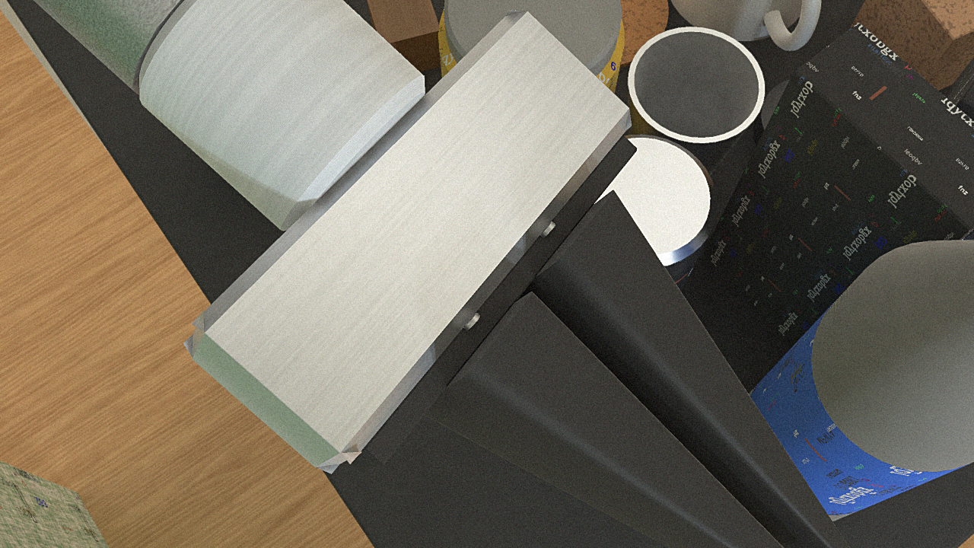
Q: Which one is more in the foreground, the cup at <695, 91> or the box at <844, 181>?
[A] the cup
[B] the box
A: B
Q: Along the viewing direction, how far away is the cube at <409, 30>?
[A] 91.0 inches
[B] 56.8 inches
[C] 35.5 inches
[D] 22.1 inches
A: D
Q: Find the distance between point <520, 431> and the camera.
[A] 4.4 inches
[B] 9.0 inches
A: B
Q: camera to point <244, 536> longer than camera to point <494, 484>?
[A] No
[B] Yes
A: B
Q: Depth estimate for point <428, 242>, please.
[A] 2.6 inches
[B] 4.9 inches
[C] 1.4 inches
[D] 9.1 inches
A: D
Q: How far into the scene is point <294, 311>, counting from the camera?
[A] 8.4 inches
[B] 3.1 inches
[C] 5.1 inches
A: A
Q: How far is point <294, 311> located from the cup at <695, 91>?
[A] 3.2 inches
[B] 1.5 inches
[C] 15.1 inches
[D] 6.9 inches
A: C
